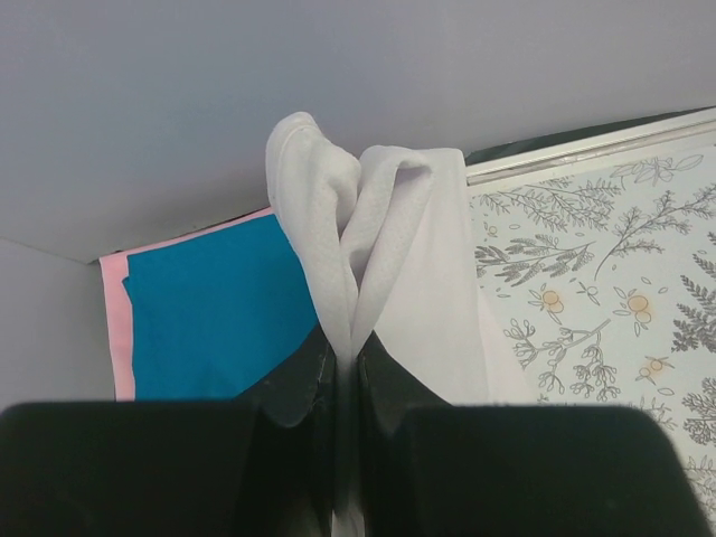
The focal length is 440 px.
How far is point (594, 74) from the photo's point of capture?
0.283m

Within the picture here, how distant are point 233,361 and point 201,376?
26 millimetres

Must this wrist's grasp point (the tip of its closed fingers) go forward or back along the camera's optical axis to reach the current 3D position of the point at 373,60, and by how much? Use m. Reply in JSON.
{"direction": "forward", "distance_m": 0.103}

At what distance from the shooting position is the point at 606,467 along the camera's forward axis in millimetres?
31

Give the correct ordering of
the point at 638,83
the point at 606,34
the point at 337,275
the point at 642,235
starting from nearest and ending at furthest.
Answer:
the point at 337,275 → the point at 606,34 → the point at 638,83 → the point at 642,235

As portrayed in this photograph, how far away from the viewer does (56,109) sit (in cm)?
24.5

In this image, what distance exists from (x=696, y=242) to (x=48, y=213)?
0.486 metres

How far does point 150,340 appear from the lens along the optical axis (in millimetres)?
328

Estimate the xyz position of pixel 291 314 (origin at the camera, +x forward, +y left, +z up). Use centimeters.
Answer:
(31.4, 4.1, -3.0)

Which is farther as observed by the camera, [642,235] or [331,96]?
[642,235]

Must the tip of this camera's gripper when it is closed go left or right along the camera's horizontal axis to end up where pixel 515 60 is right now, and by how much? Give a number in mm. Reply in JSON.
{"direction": "right", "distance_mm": 103}

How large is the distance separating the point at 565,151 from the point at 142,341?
0.362 metres

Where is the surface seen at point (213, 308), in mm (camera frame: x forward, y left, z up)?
(325, 101, -26)

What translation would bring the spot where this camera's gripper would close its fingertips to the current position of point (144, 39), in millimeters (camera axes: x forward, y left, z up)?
(61, 98, 131)

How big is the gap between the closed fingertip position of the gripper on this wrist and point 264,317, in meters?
0.179

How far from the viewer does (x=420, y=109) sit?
30.8 cm

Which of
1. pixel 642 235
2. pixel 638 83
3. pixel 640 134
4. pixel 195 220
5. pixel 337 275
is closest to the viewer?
pixel 337 275

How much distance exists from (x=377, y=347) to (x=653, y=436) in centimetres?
8.1

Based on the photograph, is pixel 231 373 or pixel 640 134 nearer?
pixel 231 373

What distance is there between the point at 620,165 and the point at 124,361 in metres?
0.414

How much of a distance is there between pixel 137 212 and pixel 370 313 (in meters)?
0.314

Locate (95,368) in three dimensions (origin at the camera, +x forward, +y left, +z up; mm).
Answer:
(429, 250, -95)

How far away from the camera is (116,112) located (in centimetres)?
25.6

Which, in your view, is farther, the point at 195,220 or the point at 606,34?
the point at 195,220

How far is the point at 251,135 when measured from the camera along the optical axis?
298 mm

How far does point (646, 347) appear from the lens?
29.9 cm

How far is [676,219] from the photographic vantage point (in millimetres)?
314
